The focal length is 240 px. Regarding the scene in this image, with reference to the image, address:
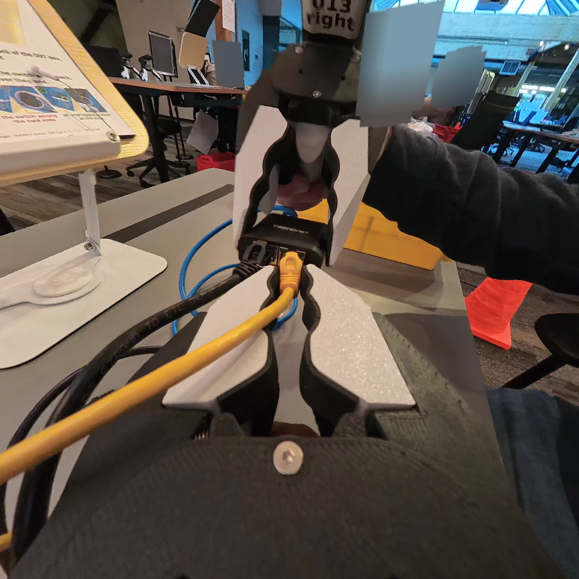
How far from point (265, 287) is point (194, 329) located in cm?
3.5

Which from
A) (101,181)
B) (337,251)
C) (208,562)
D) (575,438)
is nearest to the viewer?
(208,562)

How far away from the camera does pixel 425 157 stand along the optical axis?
252 millimetres

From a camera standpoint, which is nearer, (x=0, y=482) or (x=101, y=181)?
(x=0, y=482)

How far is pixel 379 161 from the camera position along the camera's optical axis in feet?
0.829

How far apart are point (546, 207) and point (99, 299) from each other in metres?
0.539

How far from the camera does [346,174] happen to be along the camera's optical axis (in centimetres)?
15.5

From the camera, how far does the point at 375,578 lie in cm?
3.6

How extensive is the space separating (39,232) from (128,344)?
1.769ft

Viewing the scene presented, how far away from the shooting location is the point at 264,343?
8.0 centimetres

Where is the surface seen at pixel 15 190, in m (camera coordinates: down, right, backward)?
(-0.908, -2.506, -2.219)

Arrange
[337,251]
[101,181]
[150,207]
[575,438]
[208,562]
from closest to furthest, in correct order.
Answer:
[208,562], [337,251], [575,438], [150,207], [101,181]

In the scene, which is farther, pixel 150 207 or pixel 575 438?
pixel 150 207

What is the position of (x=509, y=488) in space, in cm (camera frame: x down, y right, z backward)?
(3.9, 4.3, -4.8)

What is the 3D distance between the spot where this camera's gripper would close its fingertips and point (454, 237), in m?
0.255

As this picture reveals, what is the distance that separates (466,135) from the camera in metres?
1.911

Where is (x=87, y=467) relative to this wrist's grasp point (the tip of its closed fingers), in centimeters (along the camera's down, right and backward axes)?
(4.8, -4.3, 9.2)

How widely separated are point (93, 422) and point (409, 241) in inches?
18.30

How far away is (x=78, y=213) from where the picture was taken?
50.4cm

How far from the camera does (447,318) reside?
1.156 feet

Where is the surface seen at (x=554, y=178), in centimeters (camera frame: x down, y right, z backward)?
(-12.2, 29.3, -26.9)

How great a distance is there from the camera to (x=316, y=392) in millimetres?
70

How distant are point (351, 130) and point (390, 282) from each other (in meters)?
0.294

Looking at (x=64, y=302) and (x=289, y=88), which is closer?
(x=289, y=88)

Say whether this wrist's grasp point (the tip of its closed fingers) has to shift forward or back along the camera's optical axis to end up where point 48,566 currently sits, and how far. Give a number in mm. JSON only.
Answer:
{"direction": "back", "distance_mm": 103}

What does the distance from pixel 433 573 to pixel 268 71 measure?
244 millimetres

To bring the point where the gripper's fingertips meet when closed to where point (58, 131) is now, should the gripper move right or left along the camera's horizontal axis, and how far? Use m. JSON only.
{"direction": "left", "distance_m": 0.243}
